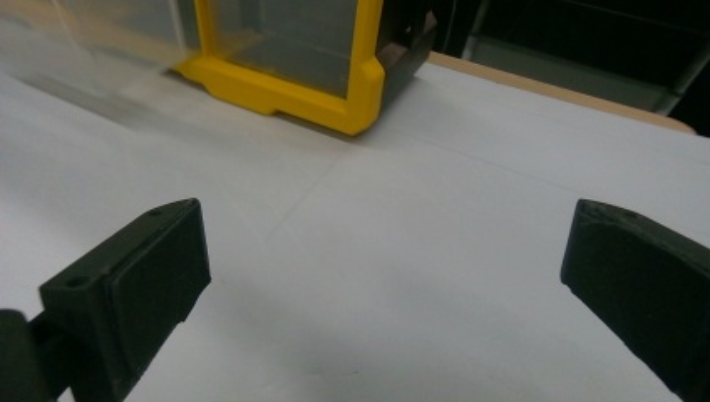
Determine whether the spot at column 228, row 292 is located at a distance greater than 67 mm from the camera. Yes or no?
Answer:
Yes
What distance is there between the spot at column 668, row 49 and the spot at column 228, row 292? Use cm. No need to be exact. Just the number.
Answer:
173
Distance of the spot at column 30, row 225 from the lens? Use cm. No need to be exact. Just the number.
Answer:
17
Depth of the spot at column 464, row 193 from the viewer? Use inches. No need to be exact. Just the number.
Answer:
9
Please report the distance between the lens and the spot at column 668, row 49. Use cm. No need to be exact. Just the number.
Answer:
129
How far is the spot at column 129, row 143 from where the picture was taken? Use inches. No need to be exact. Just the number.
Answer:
9
